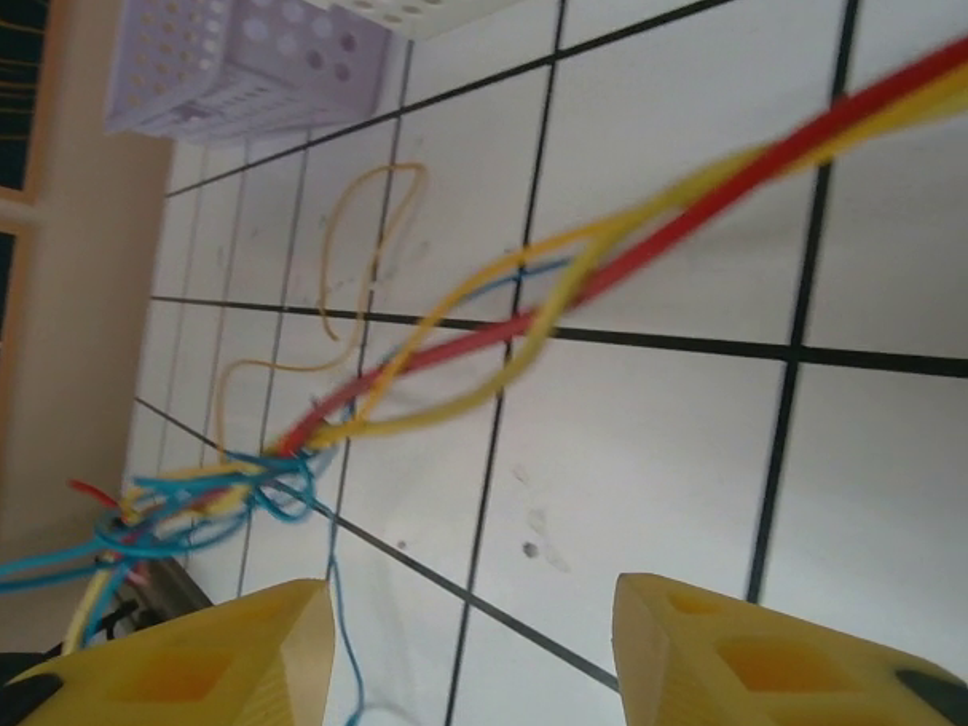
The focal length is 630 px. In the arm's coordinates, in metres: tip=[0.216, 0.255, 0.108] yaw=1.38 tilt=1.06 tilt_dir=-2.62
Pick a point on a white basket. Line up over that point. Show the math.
White basket: pixel (415, 11)
Going straight down, the gripper lands at: (771, 575)
Offset right in the image ≈ -0.100 m
Offset up in the image ≈ 0.225 m
Image right, in the arm's axes = (cos(yaw), sin(yaw)) = (cos(1.38), sin(1.38)) = (0.190, 0.982)
Image up, in the arm's axes = (-sin(yaw), cos(yaw)) = (-0.982, 0.190)
Move = offset right × image right + offset up × image up = -0.100 × (0.190, 0.982) + 0.225 × (-0.982, 0.190) = (-0.240, -0.055) m
Goal = tip + move = (0.216, 0.255) + (-0.240, -0.055) = (-0.024, 0.200) m
Length of the move = √((-0.240)² + (-0.055)²) = 0.246 m
Lined up already (within 0.02 m)? 0.246 ≥ 0.02, so no
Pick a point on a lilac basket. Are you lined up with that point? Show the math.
Lilac basket: pixel (216, 63)
Going straight down, the gripper lands at: (771, 575)
Offset right in the image ≈ -0.161 m
Offset up in the image ≈ 0.207 m
Image right, in the arm's axes = (cos(yaw), sin(yaw)) = (cos(1.38), sin(1.38)) = (0.190, 0.982)
Image up, in the arm's axes = (-sin(yaw), cos(yaw)) = (-0.982, 0.190)
Move = offset right × image right + offset up × image up = -0.161 × (0.190, 0.982) + 0.207 × (-0.982, 0.190) = (-0.234, -0.119) m
Goal = tip + move = (0.216, 0.255) + (-0.234, -0.119) = (-0.018, 0.136) m
Length of the move = √((-0.234)² + (-0.119)²) = 0.263 m
Lined up (within 0.02 m)? 0.263 ≥ 0.02, so no
